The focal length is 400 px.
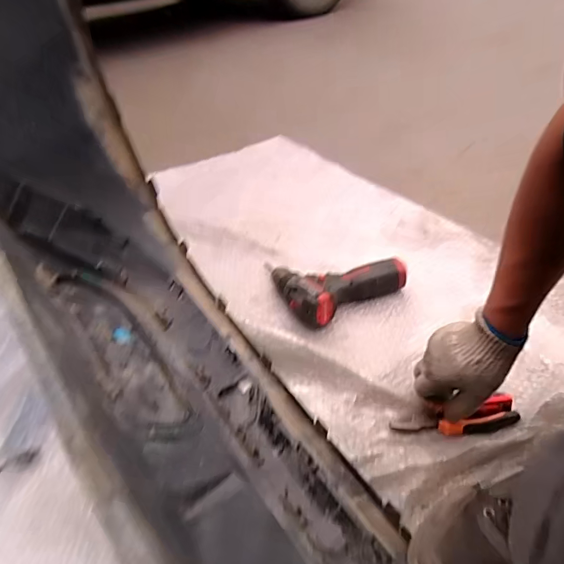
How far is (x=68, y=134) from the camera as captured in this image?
1.764 ft

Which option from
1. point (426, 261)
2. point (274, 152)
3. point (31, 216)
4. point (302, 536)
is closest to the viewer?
point (302, 536)

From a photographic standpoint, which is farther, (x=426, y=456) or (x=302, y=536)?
(x=426, y=456)

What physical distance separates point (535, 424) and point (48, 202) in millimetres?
677

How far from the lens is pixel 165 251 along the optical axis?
620 mm

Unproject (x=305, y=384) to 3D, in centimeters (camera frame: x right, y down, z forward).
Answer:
(3.2, 14.2, 55.1)

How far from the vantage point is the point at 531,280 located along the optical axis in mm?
398

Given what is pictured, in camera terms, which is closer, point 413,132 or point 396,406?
point 396,406

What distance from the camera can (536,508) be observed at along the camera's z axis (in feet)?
0.516

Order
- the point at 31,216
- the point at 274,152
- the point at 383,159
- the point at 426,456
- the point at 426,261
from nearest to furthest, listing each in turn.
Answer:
the point at 426,456 → the point at 31,216 → the point at 426,261 → the point at 274,152 → the point at 383,159

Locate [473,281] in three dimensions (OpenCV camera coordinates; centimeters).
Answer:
(33.2, -0.1, 68.8)

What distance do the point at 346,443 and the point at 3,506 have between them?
0.417m

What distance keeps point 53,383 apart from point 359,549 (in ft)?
1.095

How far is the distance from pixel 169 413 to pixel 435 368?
320 millimetres

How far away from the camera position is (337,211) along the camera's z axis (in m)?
0.886

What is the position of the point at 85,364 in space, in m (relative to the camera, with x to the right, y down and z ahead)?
(-0.213, 0.089, 0.430)

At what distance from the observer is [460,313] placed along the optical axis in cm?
61.5

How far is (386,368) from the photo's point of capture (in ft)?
1.857

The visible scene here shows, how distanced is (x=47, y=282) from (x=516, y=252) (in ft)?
1.771

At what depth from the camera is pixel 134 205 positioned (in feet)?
2.014

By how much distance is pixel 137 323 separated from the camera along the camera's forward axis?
0.560 meters

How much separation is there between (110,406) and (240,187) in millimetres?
681

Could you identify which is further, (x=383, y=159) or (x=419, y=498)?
(x=383, y=159)
